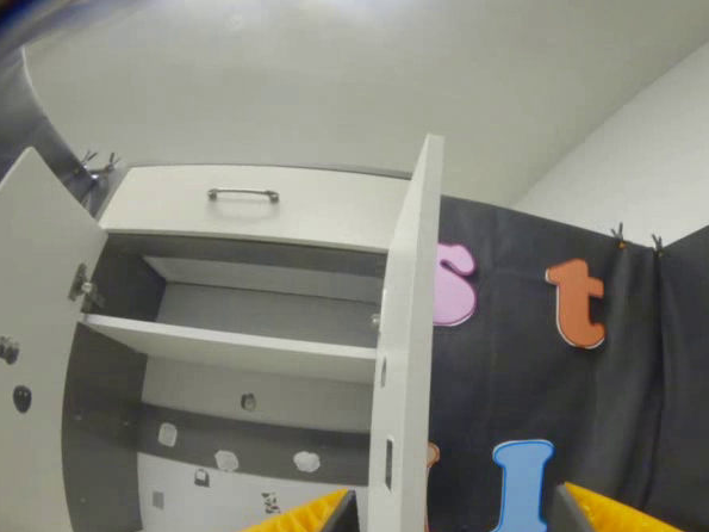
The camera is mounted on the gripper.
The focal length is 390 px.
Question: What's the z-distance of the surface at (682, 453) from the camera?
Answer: The camera is 52.9 centimeters from the surface at (682, 453).

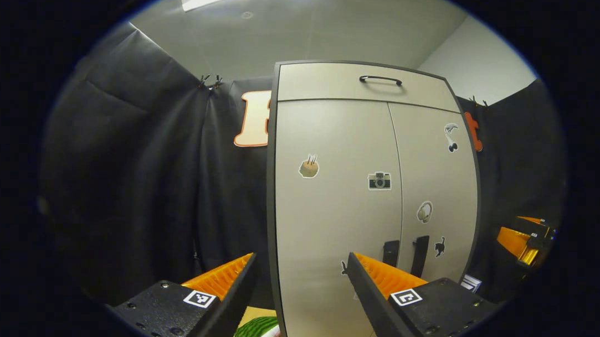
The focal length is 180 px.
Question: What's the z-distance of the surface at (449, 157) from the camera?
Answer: The camera is 29.5 centimeters from the surface at (449, 157).

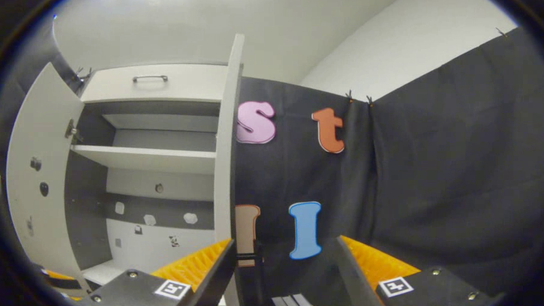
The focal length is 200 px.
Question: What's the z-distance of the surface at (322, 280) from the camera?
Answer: The camera is 74.0 centimeters from the surface at (322, 280).

